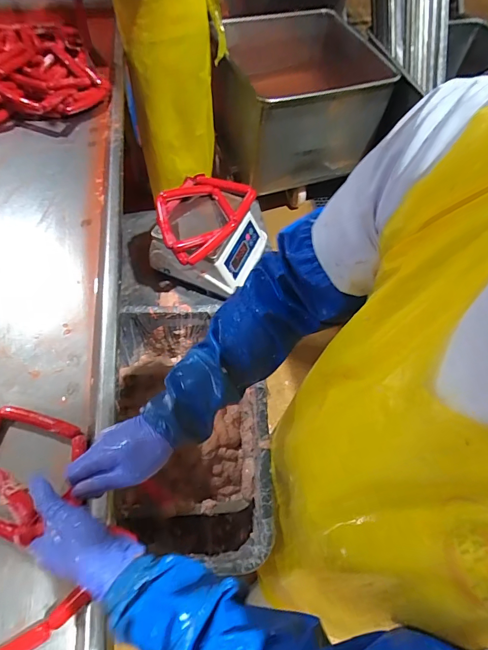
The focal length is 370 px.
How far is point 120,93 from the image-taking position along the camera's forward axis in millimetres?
1141

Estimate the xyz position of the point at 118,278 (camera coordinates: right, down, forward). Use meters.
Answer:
(-0.266, -0.099, 0.790)

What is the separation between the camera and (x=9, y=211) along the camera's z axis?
89.4cm

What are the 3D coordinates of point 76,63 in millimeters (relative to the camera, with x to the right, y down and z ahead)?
(-516, -805, 1143)

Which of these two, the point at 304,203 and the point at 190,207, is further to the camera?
the point at 304,203

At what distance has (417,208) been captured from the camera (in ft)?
0.853

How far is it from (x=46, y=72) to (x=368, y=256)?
3.958 ft

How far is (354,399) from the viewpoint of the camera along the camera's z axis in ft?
1.057

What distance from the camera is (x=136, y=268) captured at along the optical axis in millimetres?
1021

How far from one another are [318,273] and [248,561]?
0.504 m

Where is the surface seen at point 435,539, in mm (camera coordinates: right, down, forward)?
(122, 137, 240)

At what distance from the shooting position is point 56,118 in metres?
1.055

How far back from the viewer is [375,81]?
4.901ft

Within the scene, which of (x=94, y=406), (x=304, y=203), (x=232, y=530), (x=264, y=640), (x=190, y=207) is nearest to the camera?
(x=264, y=640)

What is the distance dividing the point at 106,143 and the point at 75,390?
707 millimetres

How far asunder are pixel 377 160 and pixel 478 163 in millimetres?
85

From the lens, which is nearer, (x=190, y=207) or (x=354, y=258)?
(x=354, y=258)

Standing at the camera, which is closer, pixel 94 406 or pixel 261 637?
pixel 261 637

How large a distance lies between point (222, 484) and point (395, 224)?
0.763m

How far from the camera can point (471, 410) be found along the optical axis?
0.626 ft

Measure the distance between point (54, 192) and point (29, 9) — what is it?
3.257 feet

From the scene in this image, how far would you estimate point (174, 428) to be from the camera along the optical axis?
1.461ft

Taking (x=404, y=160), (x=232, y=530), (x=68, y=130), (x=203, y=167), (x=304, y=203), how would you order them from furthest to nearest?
(x=304, y=203) → (x=203, y=167) → (x=68, y=130) → (x=232, y=530) → (x=404, y=160)
